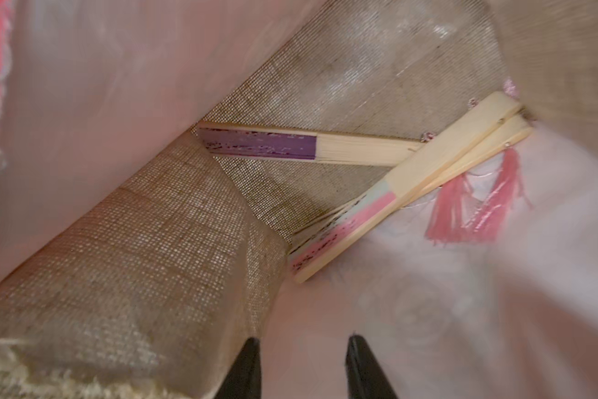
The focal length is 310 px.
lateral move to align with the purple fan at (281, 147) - left by 1.6 cm
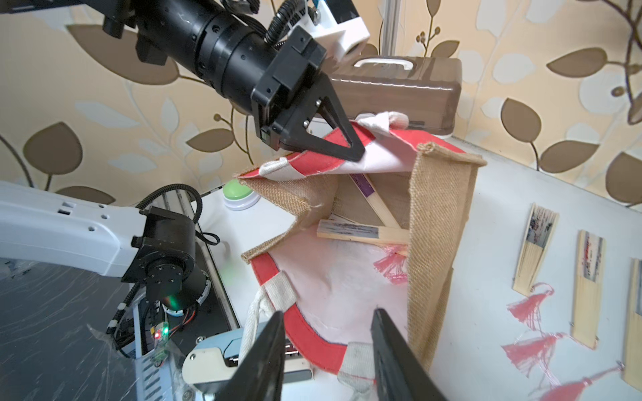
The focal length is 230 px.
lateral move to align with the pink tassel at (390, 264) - right by 11.2 cm
